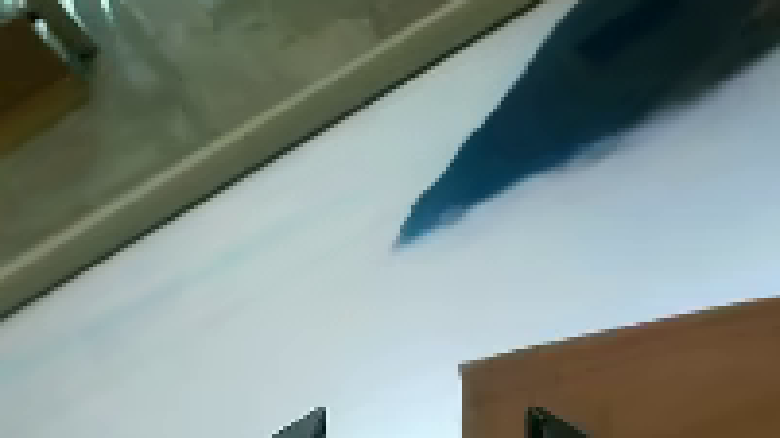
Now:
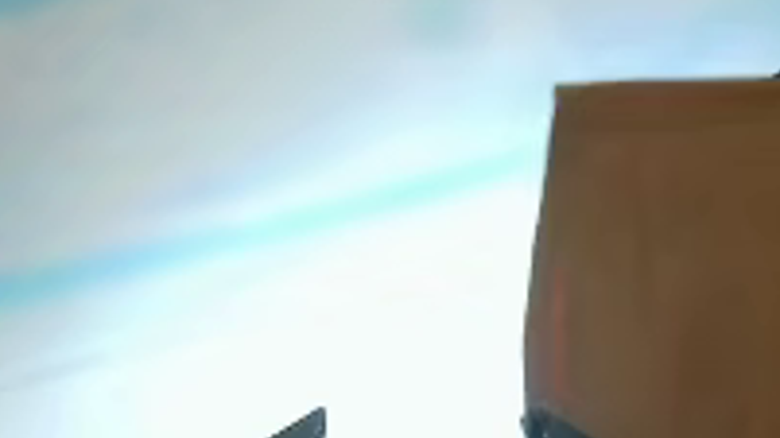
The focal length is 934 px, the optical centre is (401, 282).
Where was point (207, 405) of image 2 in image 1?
out of view
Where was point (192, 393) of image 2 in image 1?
out of view
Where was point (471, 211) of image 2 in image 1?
out of view
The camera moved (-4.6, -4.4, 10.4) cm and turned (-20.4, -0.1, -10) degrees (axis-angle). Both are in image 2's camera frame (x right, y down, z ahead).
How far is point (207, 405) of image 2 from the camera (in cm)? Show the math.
In image 1: out of view, so can't triangulate
Depth by eye ≈ 58.6 cm
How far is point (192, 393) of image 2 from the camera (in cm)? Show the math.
In image 1: out of view, so can't triangulate
Depth by eye ≈ 59.2 cm
